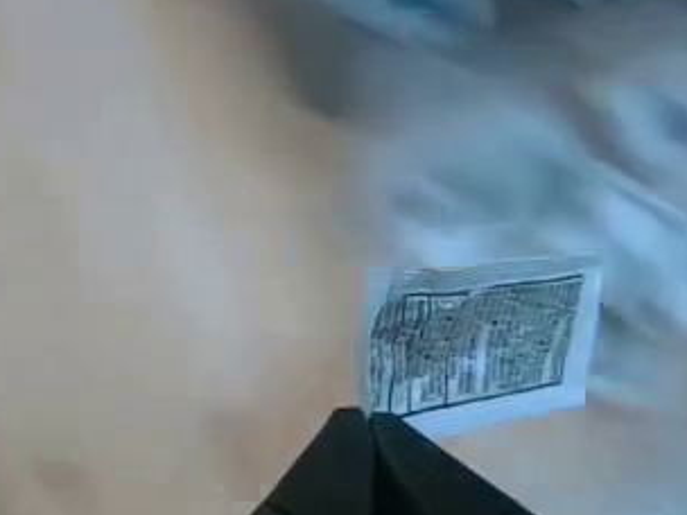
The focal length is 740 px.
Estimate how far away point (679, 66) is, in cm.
28.6
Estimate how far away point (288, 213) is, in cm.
26.5
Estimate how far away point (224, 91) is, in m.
0.267
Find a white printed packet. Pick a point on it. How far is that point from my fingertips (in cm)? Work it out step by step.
Where the fingertips would meet: pixel (366, 439), depth: about 10.9 cm
White printed packet: pixel (480, 337), depth: about 27.0 cm
Forward = object depth - fingertip depth = 27.0 - 10.9 = 16.1 cm
Right of the fingertips: about 5.7 cm
Down from the fingertips: about -1.0 cm
Total distance = sqrt(forward^2 + right^2 + down^2) = sqrt(16.1^2 + 5.7^2 + (-1.0)^2) = 17.1 cm
